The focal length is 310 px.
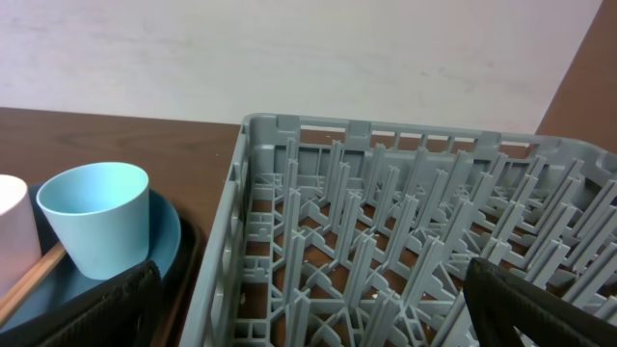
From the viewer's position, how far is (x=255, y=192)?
40.0 centimetres

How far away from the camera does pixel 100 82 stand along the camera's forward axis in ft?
1.798

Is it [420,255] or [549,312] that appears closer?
[549,312]

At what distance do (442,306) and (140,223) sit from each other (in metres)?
0.273

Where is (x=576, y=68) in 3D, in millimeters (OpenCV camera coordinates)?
(516, -196, 589)

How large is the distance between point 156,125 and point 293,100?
253mm

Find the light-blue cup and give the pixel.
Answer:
(97, 226)

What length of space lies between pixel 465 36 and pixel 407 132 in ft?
0.907

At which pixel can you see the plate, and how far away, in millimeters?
[166,231], 294 millimeters

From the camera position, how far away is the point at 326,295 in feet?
0.923

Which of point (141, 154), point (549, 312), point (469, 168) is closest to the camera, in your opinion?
point (549, 312)

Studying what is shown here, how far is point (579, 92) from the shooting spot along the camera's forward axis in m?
0.582

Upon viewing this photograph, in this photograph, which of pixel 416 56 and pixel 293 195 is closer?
pixel 293 195

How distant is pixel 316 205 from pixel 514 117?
0.530 meters

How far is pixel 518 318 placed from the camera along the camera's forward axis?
0.238 ft

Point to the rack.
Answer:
[386,242]

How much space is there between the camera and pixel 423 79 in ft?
1.941

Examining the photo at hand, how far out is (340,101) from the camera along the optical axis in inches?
23.74

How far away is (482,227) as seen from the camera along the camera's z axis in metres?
0.392

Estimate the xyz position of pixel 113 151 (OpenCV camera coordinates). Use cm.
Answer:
(-29.1, -3.1, 47.0)
